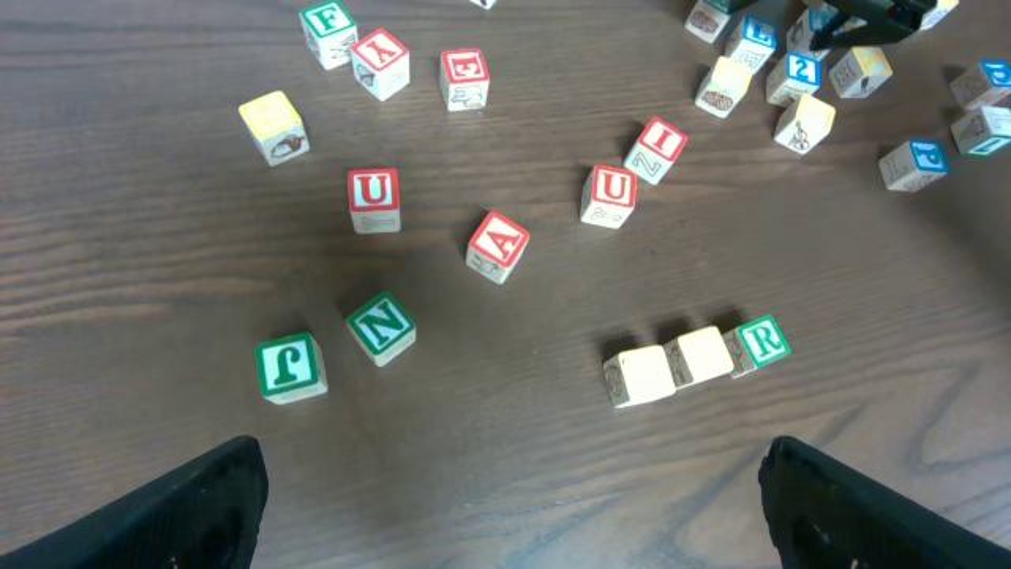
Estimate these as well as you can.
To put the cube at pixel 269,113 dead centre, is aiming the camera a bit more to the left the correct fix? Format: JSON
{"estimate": "yes"}
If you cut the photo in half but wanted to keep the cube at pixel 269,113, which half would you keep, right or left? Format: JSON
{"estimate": "left"}
